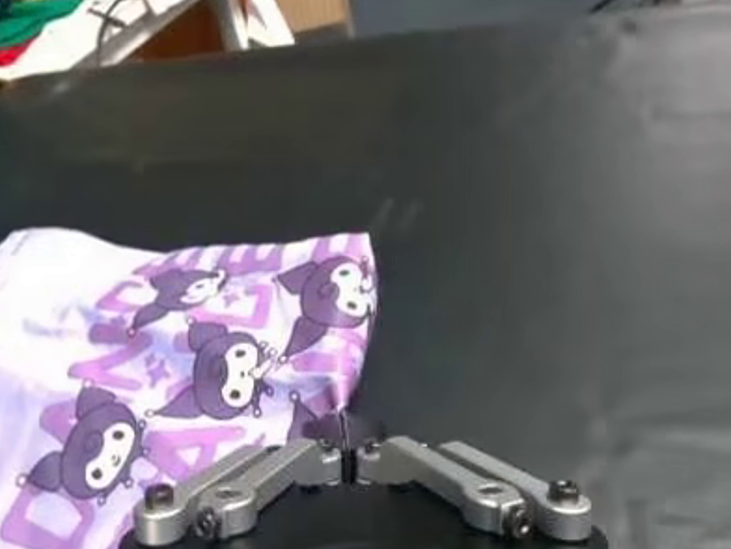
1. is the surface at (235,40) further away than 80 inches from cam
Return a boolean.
false
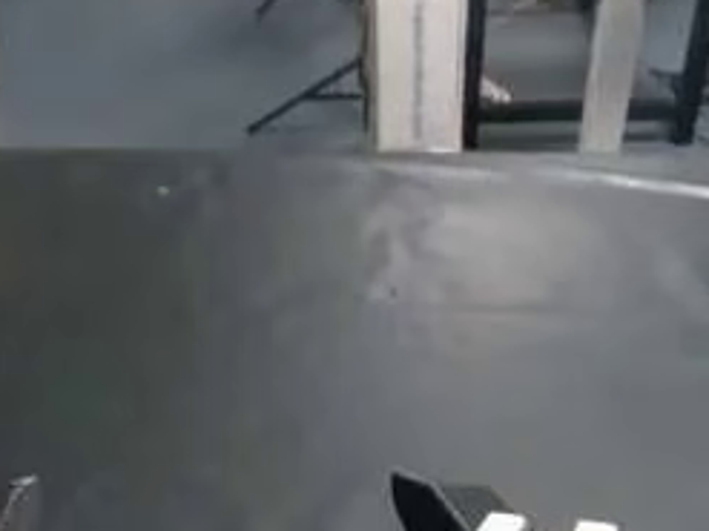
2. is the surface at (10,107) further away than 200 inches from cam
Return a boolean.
false
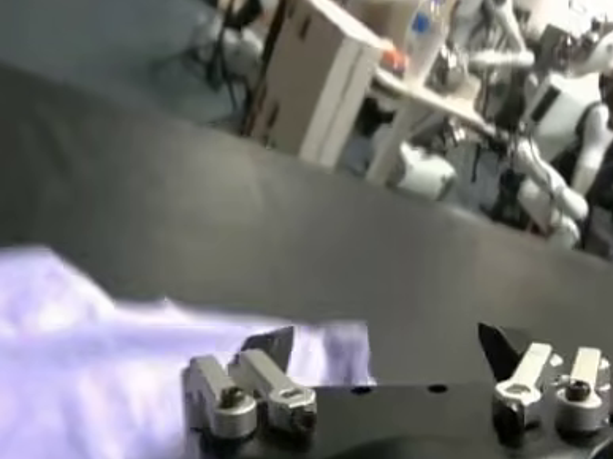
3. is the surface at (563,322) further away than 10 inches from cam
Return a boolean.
true
